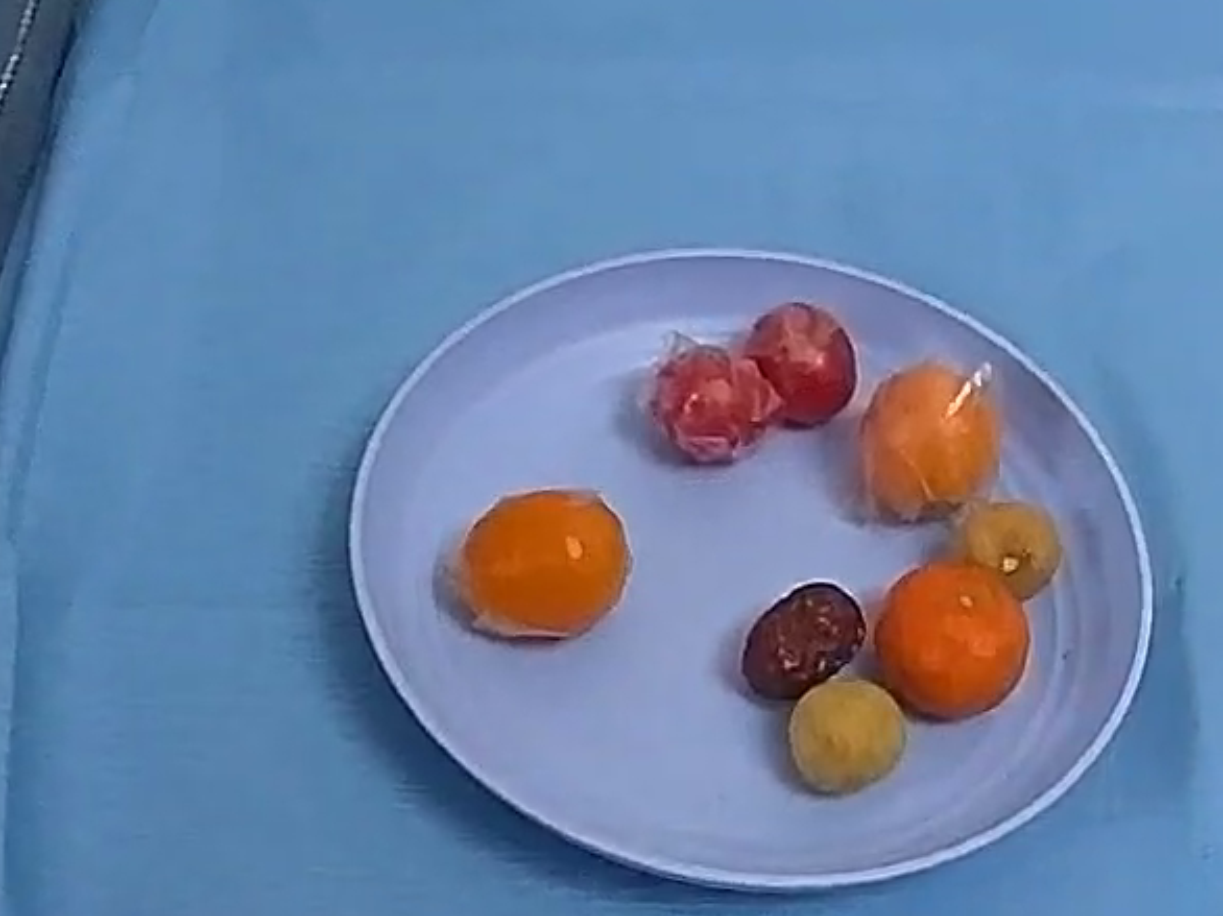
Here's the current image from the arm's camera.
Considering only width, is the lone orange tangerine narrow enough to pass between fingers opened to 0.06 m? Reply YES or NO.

YES

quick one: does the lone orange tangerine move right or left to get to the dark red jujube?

right

